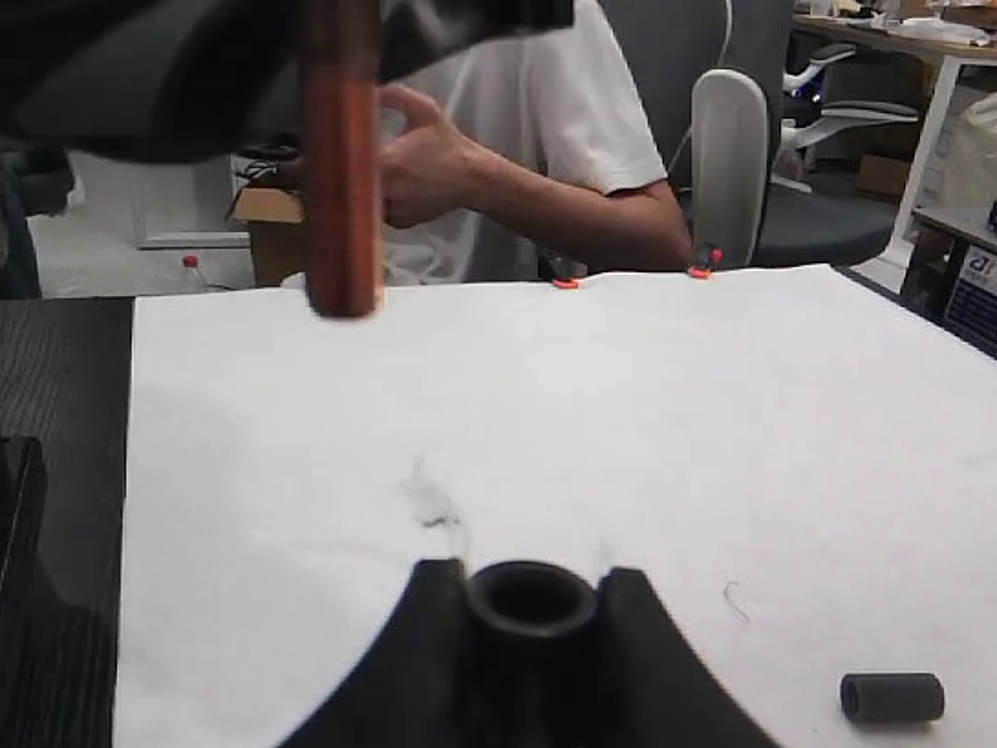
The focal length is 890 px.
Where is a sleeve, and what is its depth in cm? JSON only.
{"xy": [889, 695], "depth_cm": 33.4}
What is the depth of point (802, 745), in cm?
32.4
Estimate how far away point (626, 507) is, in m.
0.453
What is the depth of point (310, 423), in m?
0.508
